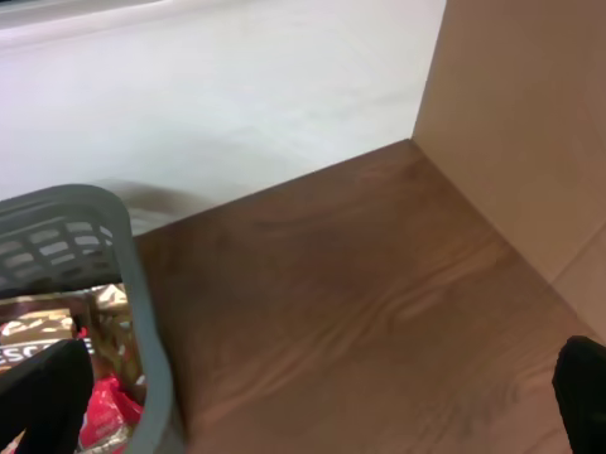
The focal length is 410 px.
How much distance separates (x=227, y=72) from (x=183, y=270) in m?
0.329

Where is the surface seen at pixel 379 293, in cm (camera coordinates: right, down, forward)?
(12.7, 10.9, 66.9)

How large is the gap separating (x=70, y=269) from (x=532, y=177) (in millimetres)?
663

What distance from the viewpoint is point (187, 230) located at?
758 millimetres

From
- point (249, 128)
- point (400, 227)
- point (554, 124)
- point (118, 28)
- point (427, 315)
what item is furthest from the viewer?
point (400, 227)

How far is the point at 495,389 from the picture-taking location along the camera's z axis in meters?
0.570

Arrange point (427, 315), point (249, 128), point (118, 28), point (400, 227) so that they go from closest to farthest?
1. point (118, 28)
2. point (427, 315)
3. point (249, 128)
4. point (400, 227)

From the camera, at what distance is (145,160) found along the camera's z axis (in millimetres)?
656

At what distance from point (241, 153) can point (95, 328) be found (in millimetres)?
385

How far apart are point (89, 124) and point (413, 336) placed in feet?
1.832

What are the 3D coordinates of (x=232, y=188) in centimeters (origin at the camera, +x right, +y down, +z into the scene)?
(-13.0, -7.2, 77.8)

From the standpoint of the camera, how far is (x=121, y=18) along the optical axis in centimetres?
49.9

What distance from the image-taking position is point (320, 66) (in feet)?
2.161

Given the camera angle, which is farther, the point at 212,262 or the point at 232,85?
the point at 212,262

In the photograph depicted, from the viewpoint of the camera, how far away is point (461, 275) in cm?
68.3

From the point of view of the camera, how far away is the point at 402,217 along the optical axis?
76.3 cm

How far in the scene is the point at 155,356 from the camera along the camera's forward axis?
0.331 metres

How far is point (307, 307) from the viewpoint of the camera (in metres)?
0.659

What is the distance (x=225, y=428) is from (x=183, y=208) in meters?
0.385

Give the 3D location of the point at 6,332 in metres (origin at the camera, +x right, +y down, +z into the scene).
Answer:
(-0.297, 0.106, 0.429)

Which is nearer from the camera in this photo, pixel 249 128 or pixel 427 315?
pixel 427 315

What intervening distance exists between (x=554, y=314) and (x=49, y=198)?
0.717 m
